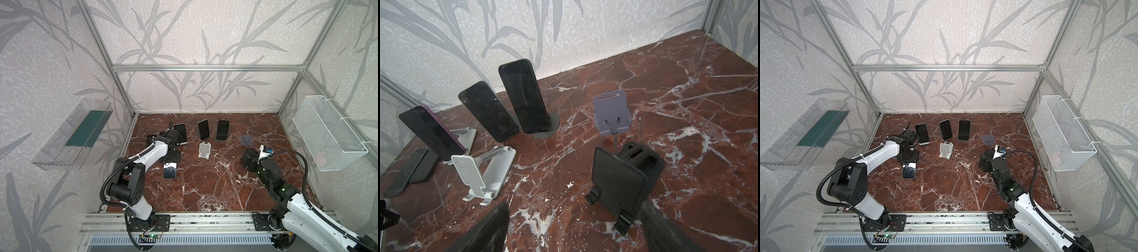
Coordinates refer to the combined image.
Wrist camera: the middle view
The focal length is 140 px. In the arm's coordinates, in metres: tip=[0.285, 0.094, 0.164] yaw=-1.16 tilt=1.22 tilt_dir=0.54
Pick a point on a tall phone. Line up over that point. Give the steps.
Tall phone: pixel (522, 96)
Going straight down, the gripper lands at: (606, 237)
Gap right in the picture ≈ -0.120 m
Gap up in the picture ≈ 0.218 m
Picture right, in the arm's axes = (cos(yaw), sin(yaw)) = (cos(-1.16), sin(-1.16)) = (0.399, -0.917)
Picture up, in the arm's axes = (-sin(yaw), cos(yaw)) = (0.917, 0.399)
Move = gap right · picture right + gap up · picture up = -0.120 · (0.399, -0.917) + 0.218 · (0.917, 0.399) = (0.152, 0.197) m
Goal = tip + move = (0.285, 0.094) + (0.152, 0.197) = (0.437, 0.291) m
Length of the move = √(0.152² + 0.197²) = 0.249 m
Lined up before moving (within 0.02 m)? 0.249 ≥ 0.02, so no
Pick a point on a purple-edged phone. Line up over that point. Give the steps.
Purple-edged phone: pixel (430, 131)
Going straight down, the gripper lands at: (606, 237)
Gap right in the picture ≈ -0.388 m
Gap up in the picture ≈ 0.207 m
Picture right, in the arm's axes = (cos(yaw), sin(yaw)) = (cos(-1.16), sin(-1.16)) = (0.399, -0.917)
Picture up, in the arm's axes = (-sin(yaw), cos(yaw)) = (0.917, 0.399)
Move = gap right · picture right + gap up · picture up = -0.388 · (0.399, -0.917) + 0.207 · (0.917, 0.399) = (0.035, 0.438) m
Goal = tip + move = (0.285, 0.094) + (0.035, 0.438) = (0.320, 0.532) m
Length of the move = √(0.035² + 0.438²) = 0.439 m
Lined up before moving (within 0.02 m)? 0.439 ≥ 0.02, so no
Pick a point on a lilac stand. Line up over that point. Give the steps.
Lilac stand: pixel (612, 113)
Going straight down, the gripper lands at: (606, 237)
Gap right in the picture ≈ 0.049 m
Gap up in the picture ≈ 0.174 m
Picture right, in the arm's axes = (cos(yaw), sin(yaw)) = (cos(-1.16), sin(-1.16)) = (0.399, -0.917)
Picture up, in the arm's axes = (-sin(yaw), cos(yaw)) = (0.917, 0.399)
Move = gap right · picture right + gap up · picture up = 0.049 · (0.399, -0.917) + 0.174 · (0.917, 0.399) = (0.179, 0.024) m
Goal = tip + move = (0.285, 0.094) + (0.179, 0.024) = (0.464, 0.118) m
Length of the move = √(0.179² + 0.024²) = 0.181 m
Lined up before moving (within 0.02 m)? 0.181 ≥ 0.02, so no
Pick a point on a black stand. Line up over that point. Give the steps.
Black stand: pixel (617, 181)
Going straight down, the gripper lands at: (606, 237)
Gap right in the picture ≈ 0.031 m
Gap up in the picture ≈ 0.046 m
Picture right, in the arm's axes = (cos(yaw), sin(yaw)) = (cos(-1.16), sin(-1.16)) = (0.399, -0.917)
Picture up, in the arm's axes = (-sin(yaw), cos(yaw)) = (0.917, 0.399)
Move = gap right · picture right + gap up · picture up = 0.031 · (0.399, -0.917) + 0.046 · (0.917, 0.399) = (0.055, -0.010) m
Goal = tip + move = (0.285, 0.094) + (0.055, -0.010) = (0.340, 0.084) m
Length of the move = √(0.055² + (-0.010)²) = 0.056 m
Lined up before moving (within 0.02 m)? 0.056 ≥ 0.02, so no
